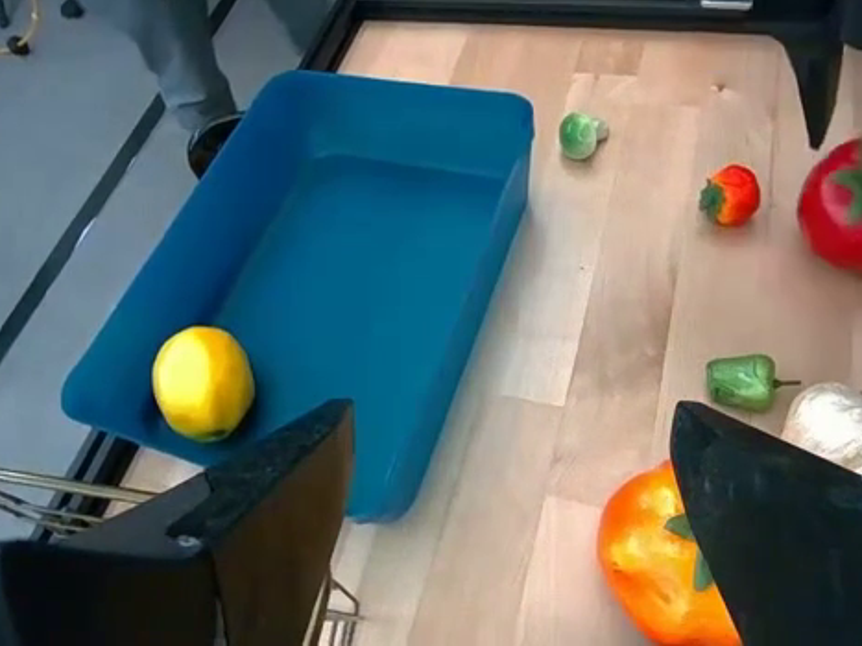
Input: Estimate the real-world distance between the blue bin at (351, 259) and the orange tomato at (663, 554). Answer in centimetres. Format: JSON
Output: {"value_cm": 26.0}
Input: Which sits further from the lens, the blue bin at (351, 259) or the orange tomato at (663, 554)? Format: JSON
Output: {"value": "blue bin"}
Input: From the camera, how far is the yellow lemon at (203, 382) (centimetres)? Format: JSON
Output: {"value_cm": 31.8}
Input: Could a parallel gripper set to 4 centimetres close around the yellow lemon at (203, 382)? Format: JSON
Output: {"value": false}
